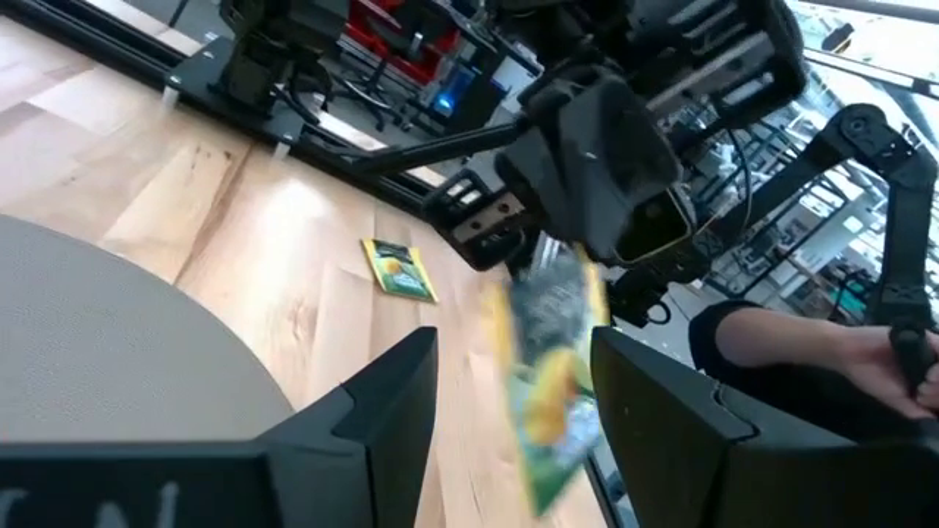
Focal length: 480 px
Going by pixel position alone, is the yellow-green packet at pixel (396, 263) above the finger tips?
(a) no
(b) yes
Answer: b
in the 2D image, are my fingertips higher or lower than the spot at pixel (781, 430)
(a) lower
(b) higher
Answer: b
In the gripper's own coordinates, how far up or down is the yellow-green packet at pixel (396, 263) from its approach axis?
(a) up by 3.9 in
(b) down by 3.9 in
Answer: b
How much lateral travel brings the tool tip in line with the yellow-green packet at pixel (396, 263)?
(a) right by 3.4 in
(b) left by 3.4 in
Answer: b
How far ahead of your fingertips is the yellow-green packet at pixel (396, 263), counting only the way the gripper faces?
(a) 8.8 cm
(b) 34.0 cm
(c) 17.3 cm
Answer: b
